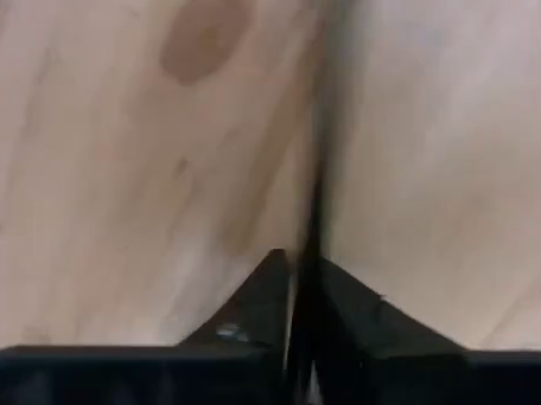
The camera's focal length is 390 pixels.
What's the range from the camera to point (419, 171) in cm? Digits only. 10.6
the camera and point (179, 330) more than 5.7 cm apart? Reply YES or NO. YES
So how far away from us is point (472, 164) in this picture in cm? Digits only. 10.5
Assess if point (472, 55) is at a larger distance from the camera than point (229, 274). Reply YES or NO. NO
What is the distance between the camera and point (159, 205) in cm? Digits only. 11.1
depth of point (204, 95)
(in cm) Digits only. 10.1
